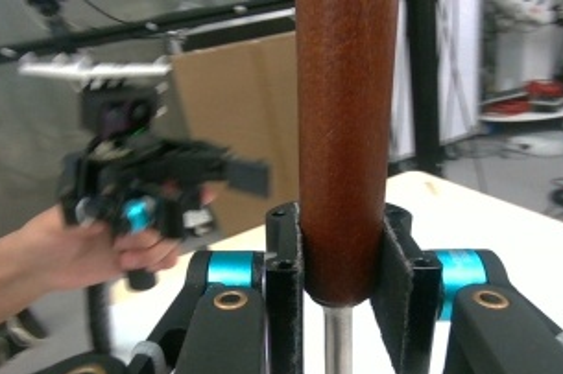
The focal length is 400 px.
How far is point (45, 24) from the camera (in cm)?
95.0
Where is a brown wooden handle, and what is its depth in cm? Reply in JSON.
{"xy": [346, 28], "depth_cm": 7.0}
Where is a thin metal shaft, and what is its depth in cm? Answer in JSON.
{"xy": [338, 315], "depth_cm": 9.5}
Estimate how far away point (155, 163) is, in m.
0.27
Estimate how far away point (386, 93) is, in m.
0.08
